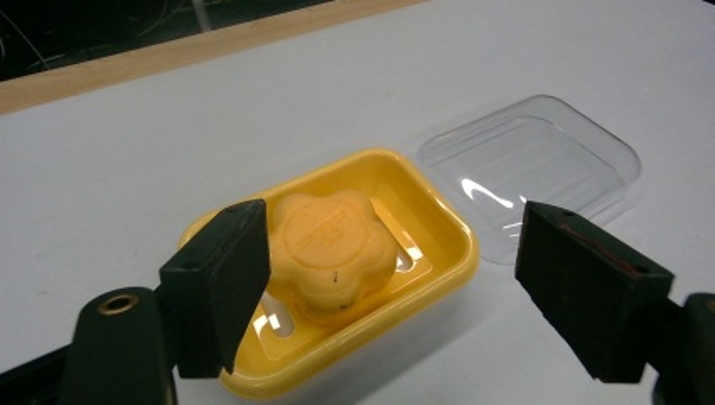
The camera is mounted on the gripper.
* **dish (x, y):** column 439, row 228
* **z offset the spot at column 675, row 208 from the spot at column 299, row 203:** 2.4 inches
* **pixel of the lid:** column 542, row 161
